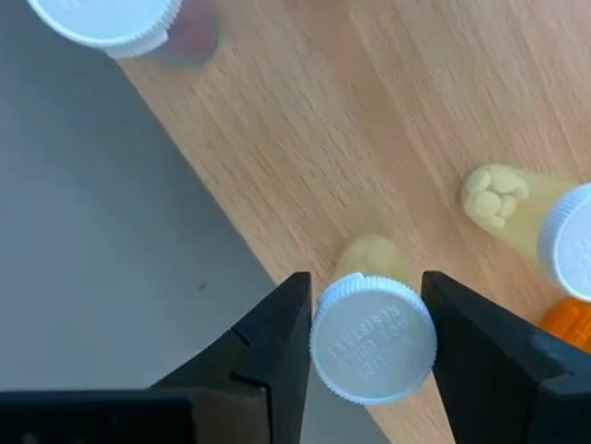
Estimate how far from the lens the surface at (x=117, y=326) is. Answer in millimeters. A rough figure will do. 209 mm.
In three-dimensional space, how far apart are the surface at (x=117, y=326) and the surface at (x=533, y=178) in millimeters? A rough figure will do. 182 mm.
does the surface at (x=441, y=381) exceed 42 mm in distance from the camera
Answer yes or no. Yes.
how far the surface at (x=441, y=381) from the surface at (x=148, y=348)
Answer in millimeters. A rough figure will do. 157 mm.
